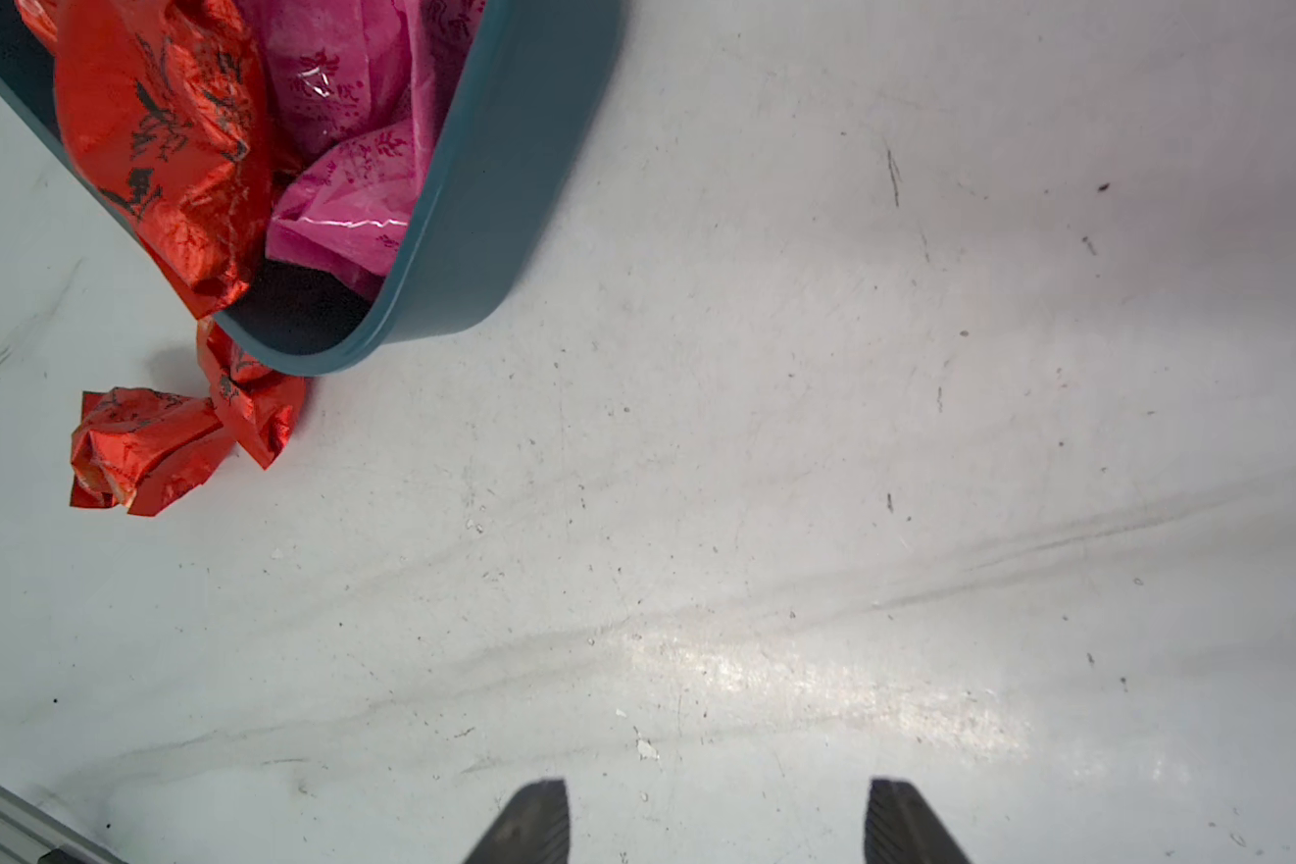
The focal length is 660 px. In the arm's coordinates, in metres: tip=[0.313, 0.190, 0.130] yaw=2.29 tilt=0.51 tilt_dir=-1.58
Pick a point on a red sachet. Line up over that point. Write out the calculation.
Red sachet: pixel (163, 110)
Spot straight below the gripper: (872, 578)
Gap right in the image: about -0.180 m
Gap up in the image: about 0.121 m
Image right, in the arm's axes = (cos(yaw), sin(yaw)) = (cos(2.29), sin(2.29)) = (-0.659, 0.752)
Image up, in the arm's axes = (-sin(yaw), cos(yaw)) = (-0.752, -0.659)
Move = gap right * image right + gap up * image up = -0.180 * (-0.659, 0.752) + 0.121 * (-0.752, -0.659) = (0.028, -0.215) m
Target = tip + move = (0.313, 0.190) + (0.028, -0.215) = (0.341, -0.025) m
Length of the move = sqrt(0.028^2 + (-0.215)^2) = 0.217 m
Lined up to begin with (within 0.02 m)? 0.217 >= 0.02, so no
